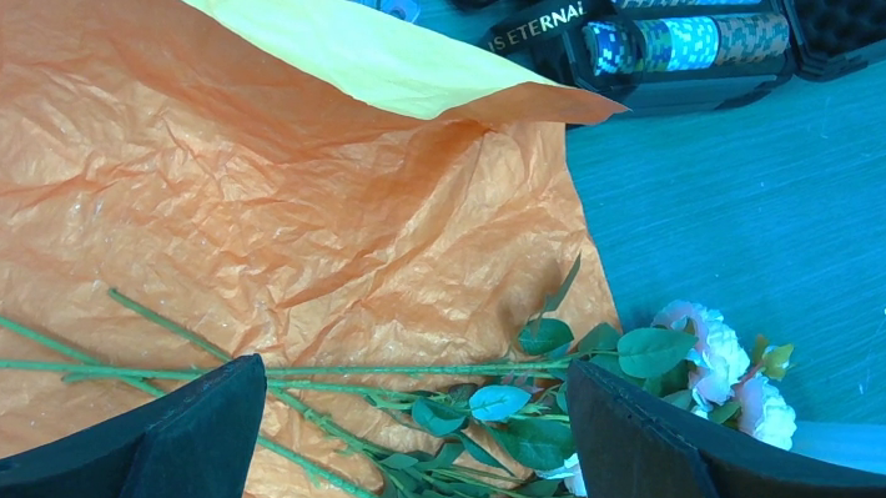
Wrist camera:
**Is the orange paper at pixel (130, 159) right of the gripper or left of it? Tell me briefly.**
Left for the orange paper at pixel (130, 159).

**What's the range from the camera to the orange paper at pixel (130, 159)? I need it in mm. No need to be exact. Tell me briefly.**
The camera is 347 millimetres from the orange paper at pixel (130, 159).

